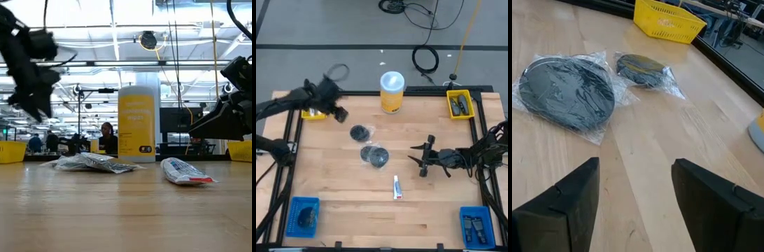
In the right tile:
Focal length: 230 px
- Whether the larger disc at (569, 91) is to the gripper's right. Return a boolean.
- False
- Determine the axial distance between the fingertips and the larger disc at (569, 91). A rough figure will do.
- 13 centimetres
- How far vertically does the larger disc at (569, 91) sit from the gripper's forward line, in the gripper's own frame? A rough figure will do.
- Up: 1 centimetre
